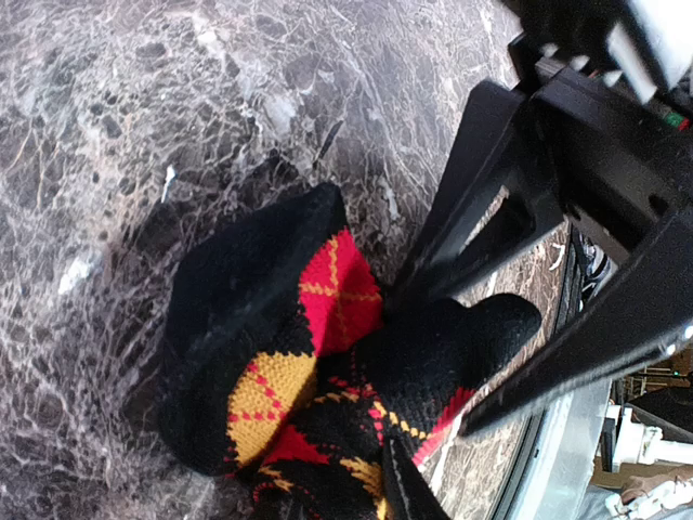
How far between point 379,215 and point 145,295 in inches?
3.11

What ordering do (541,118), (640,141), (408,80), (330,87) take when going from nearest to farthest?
(640,141) < (541,118) < (330,87) < (408,80)

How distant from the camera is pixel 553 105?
0.080 meters

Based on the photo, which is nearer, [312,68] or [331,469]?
[331,469]

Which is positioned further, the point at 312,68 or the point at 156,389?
the point at 312,68

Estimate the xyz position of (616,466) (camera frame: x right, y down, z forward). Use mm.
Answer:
(705, 516, 651)

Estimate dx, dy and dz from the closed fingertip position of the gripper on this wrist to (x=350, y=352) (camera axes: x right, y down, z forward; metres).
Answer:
(0.001, -0.030, 0.004)

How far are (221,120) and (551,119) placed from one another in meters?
0.088

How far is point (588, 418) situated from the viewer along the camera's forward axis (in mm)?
395

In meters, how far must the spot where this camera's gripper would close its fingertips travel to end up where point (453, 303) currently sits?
0.052

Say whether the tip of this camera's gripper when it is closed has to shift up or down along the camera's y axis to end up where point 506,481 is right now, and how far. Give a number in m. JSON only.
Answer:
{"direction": "down", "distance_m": 0.096}

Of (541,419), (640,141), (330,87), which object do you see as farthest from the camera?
(541,419)

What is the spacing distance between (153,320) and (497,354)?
0.087 m

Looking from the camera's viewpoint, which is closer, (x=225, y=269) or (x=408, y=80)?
(x=225, y=269)

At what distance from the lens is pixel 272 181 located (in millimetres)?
97

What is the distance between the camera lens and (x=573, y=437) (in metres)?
0.332

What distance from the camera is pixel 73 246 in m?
0.063

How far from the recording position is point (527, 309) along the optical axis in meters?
0.100

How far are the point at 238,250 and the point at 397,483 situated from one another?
0.200 feet

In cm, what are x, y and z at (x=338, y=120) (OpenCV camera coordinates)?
(0.0, -4.5, 11.3)

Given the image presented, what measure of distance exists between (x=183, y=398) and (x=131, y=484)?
32 mm

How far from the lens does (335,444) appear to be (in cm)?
7.6

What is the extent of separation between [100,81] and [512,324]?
12.2 centimetres

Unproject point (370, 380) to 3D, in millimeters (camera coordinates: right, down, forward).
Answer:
(8, 29, 87)

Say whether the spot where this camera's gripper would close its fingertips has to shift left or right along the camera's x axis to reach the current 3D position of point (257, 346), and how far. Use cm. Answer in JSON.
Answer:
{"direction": "left", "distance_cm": 2.0}

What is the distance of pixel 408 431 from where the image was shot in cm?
8.5

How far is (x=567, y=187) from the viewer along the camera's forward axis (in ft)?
0.373
